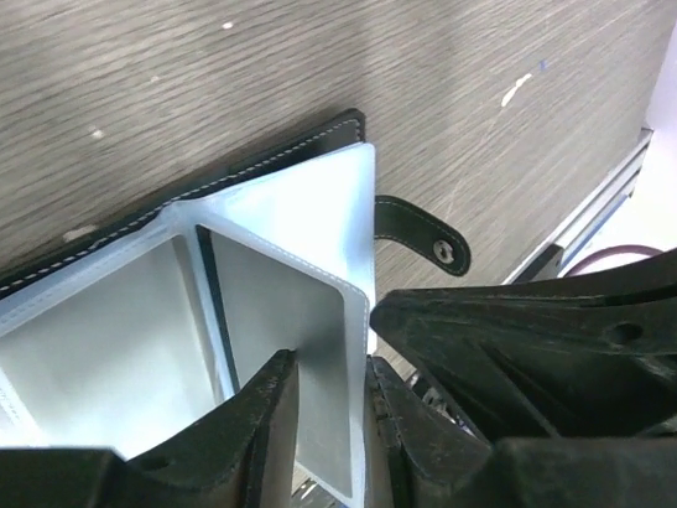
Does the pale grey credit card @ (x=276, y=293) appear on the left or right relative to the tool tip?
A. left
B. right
A
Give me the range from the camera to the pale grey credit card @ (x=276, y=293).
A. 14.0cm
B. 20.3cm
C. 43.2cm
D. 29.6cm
A
